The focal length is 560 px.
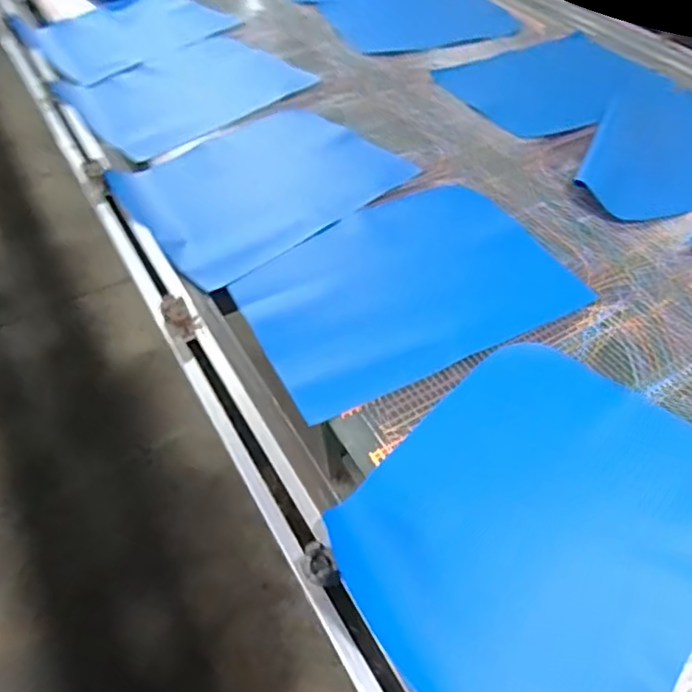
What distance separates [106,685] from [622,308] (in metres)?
1.23

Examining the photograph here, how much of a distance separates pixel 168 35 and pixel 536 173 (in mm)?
853

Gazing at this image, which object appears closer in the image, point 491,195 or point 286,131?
point 491,195

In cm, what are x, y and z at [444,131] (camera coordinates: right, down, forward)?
(18.9, -39.1, 107.9)

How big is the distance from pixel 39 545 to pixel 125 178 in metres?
0.89

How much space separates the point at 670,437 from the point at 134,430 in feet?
4.32

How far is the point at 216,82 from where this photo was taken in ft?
4.07

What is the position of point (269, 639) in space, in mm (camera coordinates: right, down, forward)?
(-163, 642, 1195)

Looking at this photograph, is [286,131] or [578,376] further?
[286,131]

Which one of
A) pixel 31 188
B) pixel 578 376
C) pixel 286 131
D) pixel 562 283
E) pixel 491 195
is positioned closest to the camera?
pixel 578 376

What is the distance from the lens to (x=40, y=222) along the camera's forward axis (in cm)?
210.9

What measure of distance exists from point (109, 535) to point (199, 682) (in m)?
0.40

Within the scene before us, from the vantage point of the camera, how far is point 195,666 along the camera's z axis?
1181 mm

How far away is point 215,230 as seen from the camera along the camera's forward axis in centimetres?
90.0

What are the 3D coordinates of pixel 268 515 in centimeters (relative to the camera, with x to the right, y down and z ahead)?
(-7.8, 17.7, 57.9)

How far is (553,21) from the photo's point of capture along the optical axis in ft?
4.54

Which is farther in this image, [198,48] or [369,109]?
[198,48]

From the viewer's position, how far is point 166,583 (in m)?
1.27

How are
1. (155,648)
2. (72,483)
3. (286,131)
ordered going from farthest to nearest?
(72,483)
(155,648)
(286,131)

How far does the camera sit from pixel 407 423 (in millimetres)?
668

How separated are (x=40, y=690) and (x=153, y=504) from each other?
0.42 metres

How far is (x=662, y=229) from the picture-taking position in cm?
87.2

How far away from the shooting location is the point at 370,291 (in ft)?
2.79
